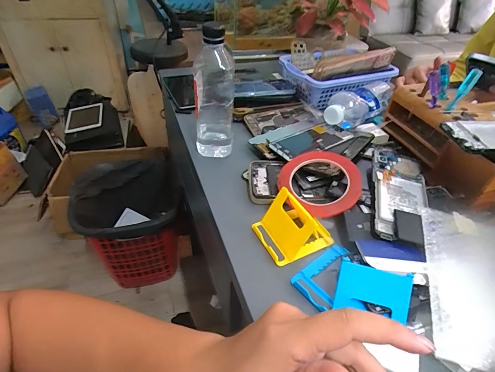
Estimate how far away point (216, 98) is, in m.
0.439
